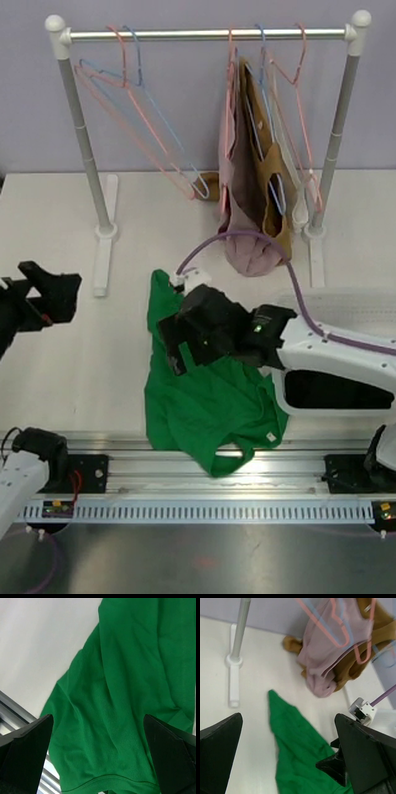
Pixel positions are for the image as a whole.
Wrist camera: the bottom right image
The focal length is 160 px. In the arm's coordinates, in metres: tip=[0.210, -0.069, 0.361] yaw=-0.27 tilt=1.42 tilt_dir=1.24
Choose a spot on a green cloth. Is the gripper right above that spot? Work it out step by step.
Green cloth: at (299, 749)
Where the gripper would land: (242, 767)
Gap right in the picture ≈ 0.162 m
Gap up in the picture ≈ 0.056 m
Picture right, in the arm's axes = (cos(yaw), sin(yaw)) = (cos(-0.27), sin(-0.27)) = (0.964, -0.267)
Picture up, in the arm's axes = (-sin(yaw), cos(yaw)) = (0.267, 0.964)
Move = gap right × picture right + gap up × picture up = 0.162 × (0.964, -0.267) + 0.056 × (0.267, 0.964) = (0.171, 0.011) m
Goal = tip + move = (0.210, -0.069) + (0.171, 0.011) = (0.381, -0.058) m
Distance to move = √(0.171² + 0.011²) = 0.171 m
Lined up (within 0.02 m)? 0.171 ≥ 0.02, so no
